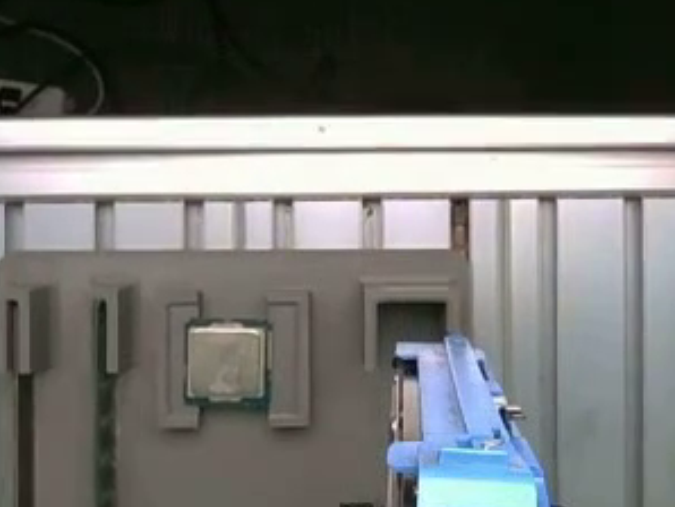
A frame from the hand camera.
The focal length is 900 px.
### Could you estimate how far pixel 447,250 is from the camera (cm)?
Roughly 40 cm.

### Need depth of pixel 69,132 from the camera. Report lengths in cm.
41 cm.

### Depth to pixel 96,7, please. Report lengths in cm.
I'd say 124 cm.

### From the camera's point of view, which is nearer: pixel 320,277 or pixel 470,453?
Pixel 470,453 is closest.

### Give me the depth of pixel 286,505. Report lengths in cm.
Depth: 40 cm.

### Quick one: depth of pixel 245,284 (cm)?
About 40 cm.

